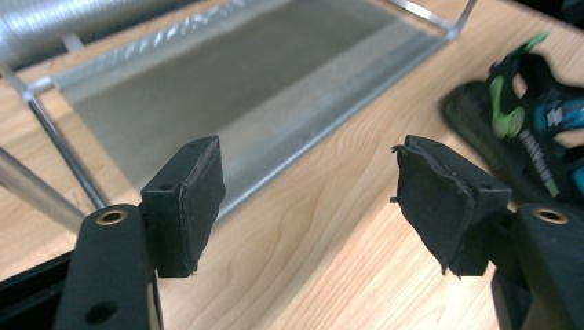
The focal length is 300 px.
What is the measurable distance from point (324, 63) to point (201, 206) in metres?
0.326

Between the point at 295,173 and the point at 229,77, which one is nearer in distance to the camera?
the point at 295,173

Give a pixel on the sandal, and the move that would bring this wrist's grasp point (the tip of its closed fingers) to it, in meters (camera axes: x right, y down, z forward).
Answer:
(524, 129), offset (0.193, -0.026, 0.145)

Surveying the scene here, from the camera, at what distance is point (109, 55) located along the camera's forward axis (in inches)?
14.29

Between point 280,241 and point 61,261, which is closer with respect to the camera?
point 61,261

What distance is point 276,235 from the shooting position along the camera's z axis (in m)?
0.250

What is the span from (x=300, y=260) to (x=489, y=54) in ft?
1.262

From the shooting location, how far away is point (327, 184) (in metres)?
0.280

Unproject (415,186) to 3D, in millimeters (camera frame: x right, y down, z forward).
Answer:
(41, 7, 99)

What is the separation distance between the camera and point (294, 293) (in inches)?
8.89

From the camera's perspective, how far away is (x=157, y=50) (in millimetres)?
373

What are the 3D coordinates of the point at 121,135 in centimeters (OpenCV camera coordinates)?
(-17.1, -3.0, 29.9)

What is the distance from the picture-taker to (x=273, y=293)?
22.5cm

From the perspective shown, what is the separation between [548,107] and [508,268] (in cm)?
24.0

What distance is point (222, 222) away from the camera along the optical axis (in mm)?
255

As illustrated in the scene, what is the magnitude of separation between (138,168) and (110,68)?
155 millimetres

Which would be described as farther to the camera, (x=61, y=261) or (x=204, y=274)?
(x=204, y=274)

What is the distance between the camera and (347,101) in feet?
1.119
